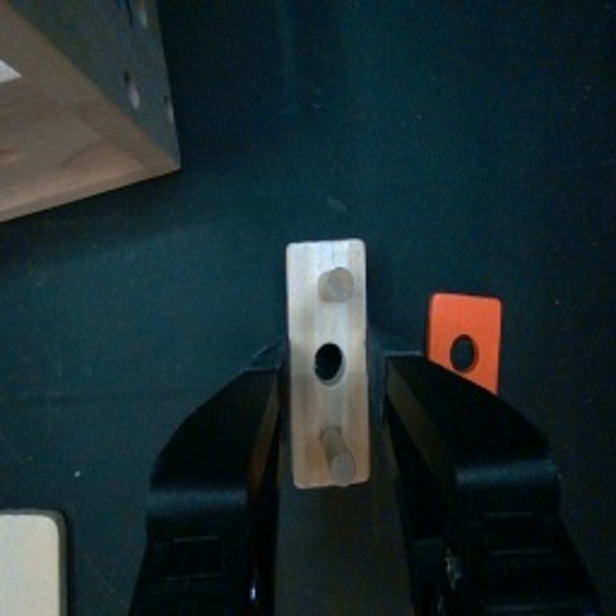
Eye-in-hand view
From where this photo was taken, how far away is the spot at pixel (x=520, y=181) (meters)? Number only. 0.165
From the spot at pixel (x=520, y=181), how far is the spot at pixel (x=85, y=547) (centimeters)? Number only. 23.7
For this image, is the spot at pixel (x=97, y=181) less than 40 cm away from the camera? yes
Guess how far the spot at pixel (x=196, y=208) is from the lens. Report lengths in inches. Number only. 6.8
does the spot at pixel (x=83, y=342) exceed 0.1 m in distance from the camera yes
